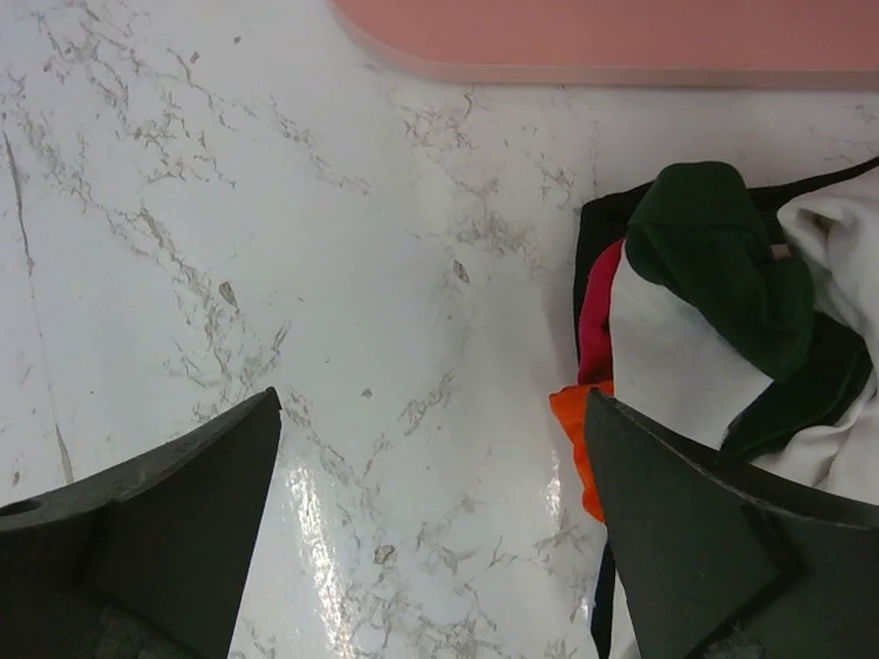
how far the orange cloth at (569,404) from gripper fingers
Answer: 10.4 cm
